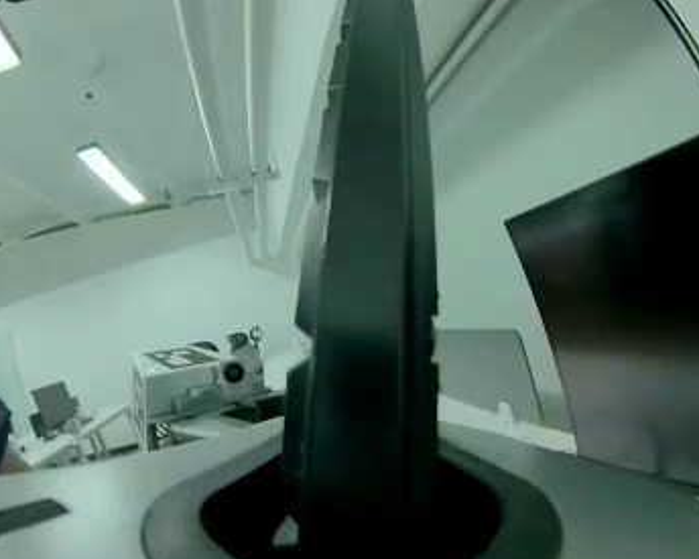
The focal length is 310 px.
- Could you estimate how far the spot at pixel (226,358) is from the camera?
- 22.1 cm
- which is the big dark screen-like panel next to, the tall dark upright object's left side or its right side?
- it's to the right of the tall dark upright object.
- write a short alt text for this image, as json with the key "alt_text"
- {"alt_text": "tall dark object standing up close in a white room with ceiling lights, pipes and equipment behind it"}
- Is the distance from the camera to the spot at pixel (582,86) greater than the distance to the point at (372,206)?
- yes
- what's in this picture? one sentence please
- a wide, greenish-tinted view of a white-walled room with a tall dark object upright in the middle, a dark screen-like panel on the right, and a white boxy machine and a desk in the background on the left.
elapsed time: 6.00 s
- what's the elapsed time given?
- 6.00 s
